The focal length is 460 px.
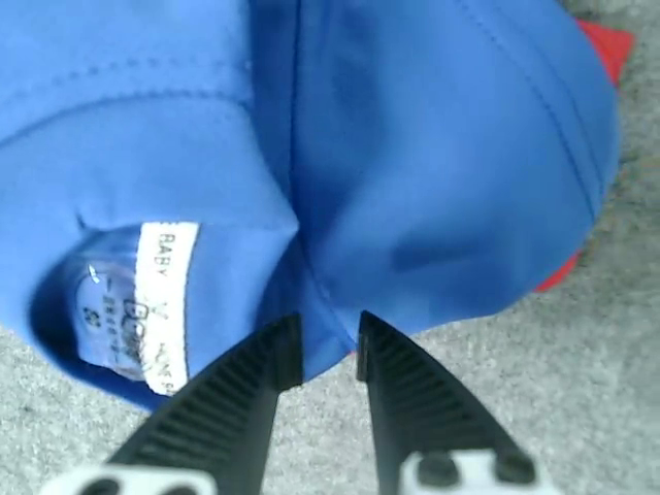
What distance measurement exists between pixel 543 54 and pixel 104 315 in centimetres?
12.0

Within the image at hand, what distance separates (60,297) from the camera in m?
0.103

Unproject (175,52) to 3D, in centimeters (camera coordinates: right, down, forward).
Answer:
(-2.3, -2.9, 7.0)

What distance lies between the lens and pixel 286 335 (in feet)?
0.399

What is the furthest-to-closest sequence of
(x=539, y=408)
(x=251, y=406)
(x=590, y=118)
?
(x=539, y=408), (x=590, y=118), (x=251, y=406)

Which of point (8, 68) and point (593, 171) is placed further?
point (593, 171)

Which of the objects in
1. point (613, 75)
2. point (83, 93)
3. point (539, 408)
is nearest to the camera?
point (83, 93)

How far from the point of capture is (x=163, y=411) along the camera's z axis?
0.091m

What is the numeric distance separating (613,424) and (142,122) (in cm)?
18.7

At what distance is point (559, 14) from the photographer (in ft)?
0.365

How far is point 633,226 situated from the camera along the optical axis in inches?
6.55

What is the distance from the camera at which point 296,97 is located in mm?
120

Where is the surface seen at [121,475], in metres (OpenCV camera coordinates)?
(-0.032, 0.036, 0.073)

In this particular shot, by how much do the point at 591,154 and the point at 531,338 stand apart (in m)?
0.081

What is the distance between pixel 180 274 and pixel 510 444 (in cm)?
7.1

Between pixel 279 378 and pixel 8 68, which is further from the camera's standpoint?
pixel 279 378

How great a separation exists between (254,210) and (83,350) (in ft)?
0.251

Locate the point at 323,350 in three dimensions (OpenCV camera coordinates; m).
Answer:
(-0.002, 0.035, 0.160)

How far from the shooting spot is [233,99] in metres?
0.070

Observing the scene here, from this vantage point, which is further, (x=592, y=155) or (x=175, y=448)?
(x=592, y=155)

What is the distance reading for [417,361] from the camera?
108 millimetres

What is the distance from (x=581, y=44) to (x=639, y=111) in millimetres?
72

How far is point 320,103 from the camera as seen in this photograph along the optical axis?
0.393ft
